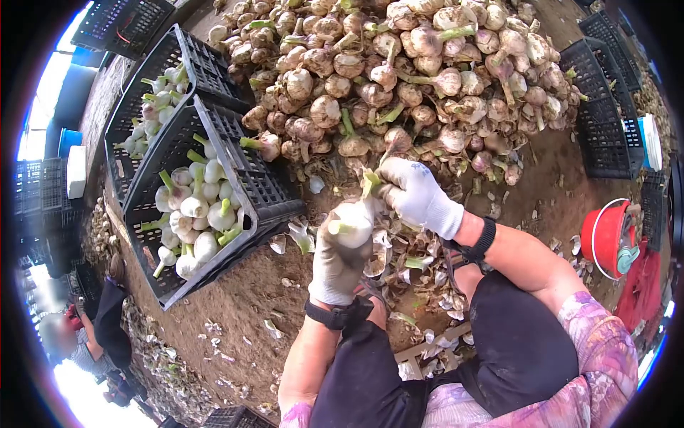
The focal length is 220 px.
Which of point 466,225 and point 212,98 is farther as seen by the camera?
point 212,98

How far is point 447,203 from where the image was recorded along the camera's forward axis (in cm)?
25.7

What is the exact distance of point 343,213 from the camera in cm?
28.1

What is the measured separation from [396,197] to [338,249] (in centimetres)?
10.5

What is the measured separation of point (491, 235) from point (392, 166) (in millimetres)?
159

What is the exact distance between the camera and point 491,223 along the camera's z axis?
247 mm

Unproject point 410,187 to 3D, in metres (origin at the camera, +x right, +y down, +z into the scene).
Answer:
(0.071, -0.026, 0.254)

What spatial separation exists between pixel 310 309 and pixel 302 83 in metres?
0.368

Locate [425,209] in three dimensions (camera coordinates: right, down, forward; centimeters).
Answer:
(8.8, 0.0, 24.9)

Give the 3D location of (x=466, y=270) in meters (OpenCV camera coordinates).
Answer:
(0.239, 0.125, 0.399)

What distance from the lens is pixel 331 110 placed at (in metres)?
0.359

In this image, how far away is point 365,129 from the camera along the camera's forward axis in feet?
1.326

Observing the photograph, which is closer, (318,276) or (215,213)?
(318,276)

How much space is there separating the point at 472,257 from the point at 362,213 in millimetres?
162

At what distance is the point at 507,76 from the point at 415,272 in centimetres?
47.6

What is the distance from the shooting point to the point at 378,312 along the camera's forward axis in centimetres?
41.8

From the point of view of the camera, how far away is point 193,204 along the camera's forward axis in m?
0.359

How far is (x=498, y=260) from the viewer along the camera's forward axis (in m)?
0.237

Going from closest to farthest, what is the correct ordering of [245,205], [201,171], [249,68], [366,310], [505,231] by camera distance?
1. [505,231]
2. [245,205]
3. [366,310]
4. [201,171]
5. [249,68]

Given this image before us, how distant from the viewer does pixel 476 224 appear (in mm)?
243

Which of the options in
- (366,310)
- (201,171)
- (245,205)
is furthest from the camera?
(201,171)

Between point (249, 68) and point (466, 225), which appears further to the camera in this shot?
point (249, 68)

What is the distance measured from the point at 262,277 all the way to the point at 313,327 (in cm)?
32.5
